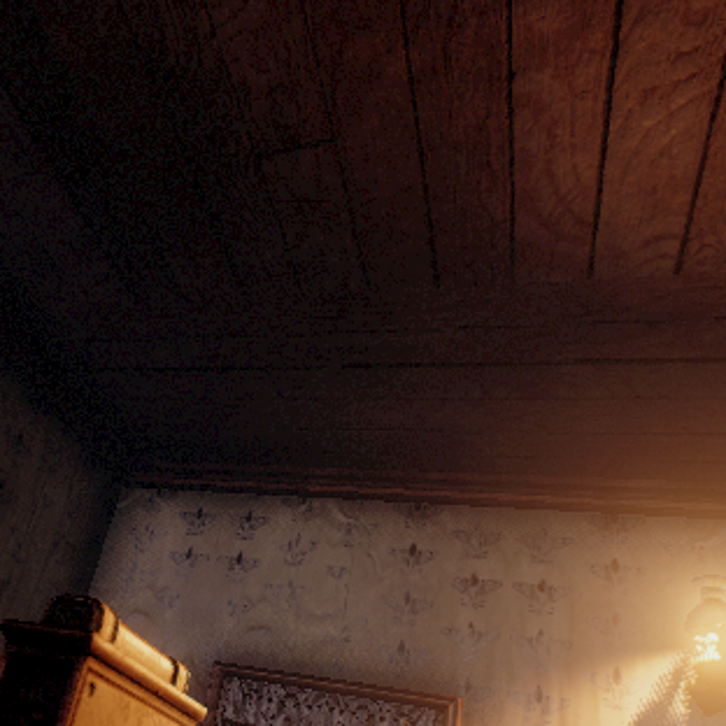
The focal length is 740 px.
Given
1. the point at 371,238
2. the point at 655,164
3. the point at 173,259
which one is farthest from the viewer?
the point at 173,259

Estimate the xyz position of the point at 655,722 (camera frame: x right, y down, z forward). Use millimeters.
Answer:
(1547, 1969, 4179)

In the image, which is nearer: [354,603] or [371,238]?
[371,238]

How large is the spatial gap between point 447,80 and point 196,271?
61.5 inches

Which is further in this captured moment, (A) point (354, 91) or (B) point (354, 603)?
(B) point (354, 603)

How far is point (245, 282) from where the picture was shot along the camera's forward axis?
3.89 metres

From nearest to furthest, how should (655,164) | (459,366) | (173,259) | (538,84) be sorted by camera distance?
(538,84), (655,164), (173,259), (459,366)

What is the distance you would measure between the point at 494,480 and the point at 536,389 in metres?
1.00

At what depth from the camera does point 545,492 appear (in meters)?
5.06

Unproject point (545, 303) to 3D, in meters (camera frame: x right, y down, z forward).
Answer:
(0.82, -0.25, 3.80)

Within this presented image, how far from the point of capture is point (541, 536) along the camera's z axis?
493 cm

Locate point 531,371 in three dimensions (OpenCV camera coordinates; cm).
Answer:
(85, 8, 422)

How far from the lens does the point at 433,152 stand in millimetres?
3173

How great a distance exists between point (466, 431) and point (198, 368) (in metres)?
1.70

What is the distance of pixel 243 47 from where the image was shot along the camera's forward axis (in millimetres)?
2870

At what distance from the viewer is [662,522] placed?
488cm

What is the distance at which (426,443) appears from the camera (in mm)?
4942

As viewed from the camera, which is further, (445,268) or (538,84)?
(445,268)

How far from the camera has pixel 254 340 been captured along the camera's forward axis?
4.27 m

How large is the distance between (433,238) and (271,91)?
0.98 meters

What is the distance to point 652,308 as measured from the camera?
3758mm

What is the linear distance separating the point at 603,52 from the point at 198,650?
4.00 meters

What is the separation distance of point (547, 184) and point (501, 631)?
2682 millimetres
